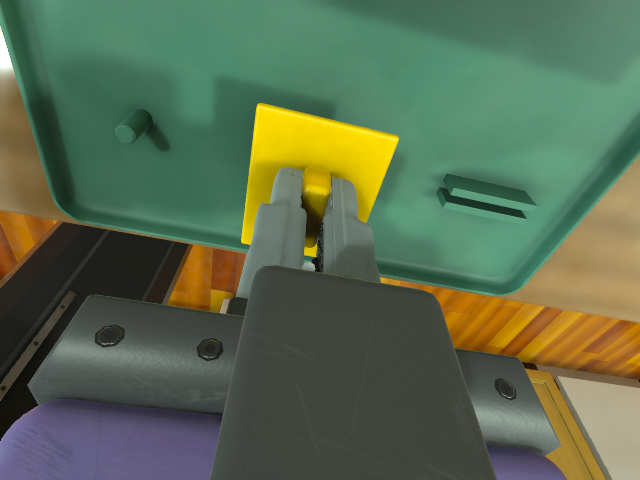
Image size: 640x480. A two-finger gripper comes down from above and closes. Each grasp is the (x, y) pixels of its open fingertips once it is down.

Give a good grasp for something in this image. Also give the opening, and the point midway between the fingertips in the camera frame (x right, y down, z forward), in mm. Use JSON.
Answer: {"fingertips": [[467, 220], [500, 167]], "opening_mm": 37, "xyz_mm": [94, -26, 205]}

